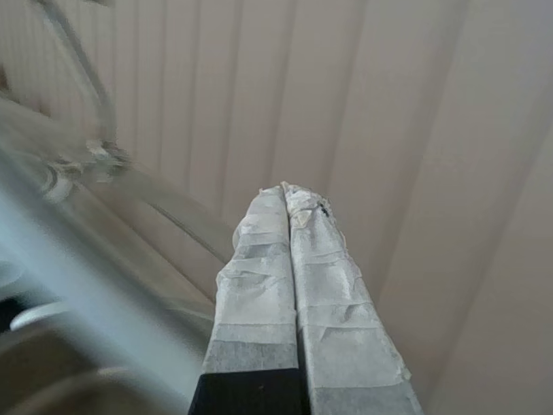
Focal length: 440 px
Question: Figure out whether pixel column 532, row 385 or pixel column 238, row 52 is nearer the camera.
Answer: Pixel column 532, row 385.

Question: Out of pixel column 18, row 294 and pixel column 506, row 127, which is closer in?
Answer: Pixel column 506, row 127.

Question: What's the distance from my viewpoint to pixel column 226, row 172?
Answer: Approximately 18.6 in.

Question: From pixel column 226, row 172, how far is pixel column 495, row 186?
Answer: Approximately 10.7 in.

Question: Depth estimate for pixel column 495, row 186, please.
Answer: Approximately 11.0 in.

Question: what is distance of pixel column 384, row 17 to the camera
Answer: Approximately 12.3 in.

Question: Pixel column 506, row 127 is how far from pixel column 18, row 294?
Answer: Approximately 21.3 in.

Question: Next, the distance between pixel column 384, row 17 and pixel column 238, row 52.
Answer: Approximately 6.3 in.

